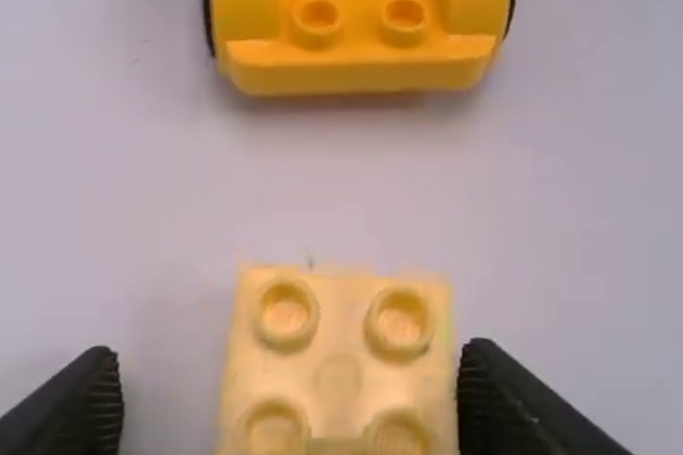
> Estimate the straight-line distance from the gripper tips to the pale yellow brick at [337, 376].
1.4 centimeters
